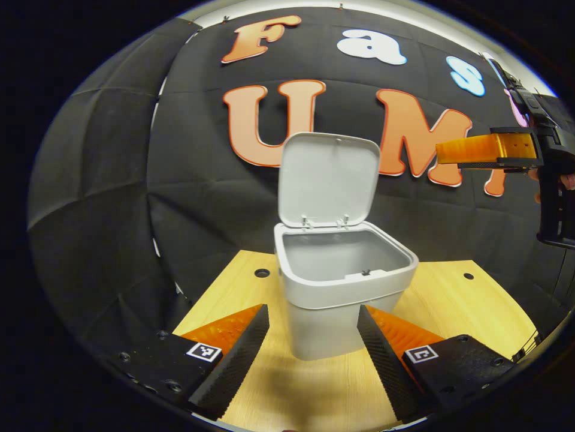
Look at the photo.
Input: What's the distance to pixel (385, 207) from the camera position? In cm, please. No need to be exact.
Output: 58 centimetres
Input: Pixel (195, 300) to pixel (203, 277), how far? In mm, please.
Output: 212 millimetres
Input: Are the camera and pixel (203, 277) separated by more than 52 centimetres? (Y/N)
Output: Y
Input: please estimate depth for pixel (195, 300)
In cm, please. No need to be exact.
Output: 84 centimetres
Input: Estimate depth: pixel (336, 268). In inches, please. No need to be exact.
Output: 19 inches
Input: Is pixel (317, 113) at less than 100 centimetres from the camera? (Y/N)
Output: Y
